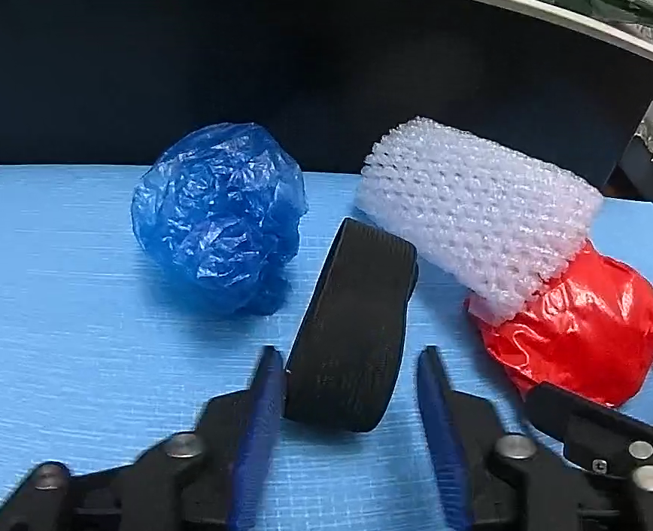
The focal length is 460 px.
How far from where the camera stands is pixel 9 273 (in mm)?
152

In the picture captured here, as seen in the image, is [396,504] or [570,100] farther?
[570,100]

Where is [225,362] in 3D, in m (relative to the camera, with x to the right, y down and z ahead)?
(-0.033, 0.032, 0.147)

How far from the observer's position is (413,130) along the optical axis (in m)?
0.179

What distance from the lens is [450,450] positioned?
3.17 inches

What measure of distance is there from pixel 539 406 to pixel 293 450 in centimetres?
7.8

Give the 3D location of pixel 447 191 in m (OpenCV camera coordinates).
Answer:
(0.043, -0.026, 0.161)

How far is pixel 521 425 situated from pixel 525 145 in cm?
14.2

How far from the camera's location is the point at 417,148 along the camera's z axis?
17.3 centimetres

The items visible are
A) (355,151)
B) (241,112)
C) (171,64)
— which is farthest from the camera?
(355,151)

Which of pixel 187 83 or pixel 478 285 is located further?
pixel 187 83

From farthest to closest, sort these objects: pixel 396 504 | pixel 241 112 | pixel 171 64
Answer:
pixel 241 112 > pixel 171 64 > pixel 396 504

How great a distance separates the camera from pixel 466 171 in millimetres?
160

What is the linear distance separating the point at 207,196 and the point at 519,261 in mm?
102

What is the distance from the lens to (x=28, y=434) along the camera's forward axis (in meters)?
0.116

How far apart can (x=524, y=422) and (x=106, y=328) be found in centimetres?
14.9

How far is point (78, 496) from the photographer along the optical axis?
2.55 inches

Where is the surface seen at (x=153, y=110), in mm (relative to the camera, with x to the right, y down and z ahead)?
(-76, -66, 184)

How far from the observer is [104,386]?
0.133m

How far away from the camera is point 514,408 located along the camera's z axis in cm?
14.9

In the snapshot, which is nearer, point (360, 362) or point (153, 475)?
point (153, 475)

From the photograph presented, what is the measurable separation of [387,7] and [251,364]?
0.142 meters

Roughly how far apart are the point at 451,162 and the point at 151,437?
139mm
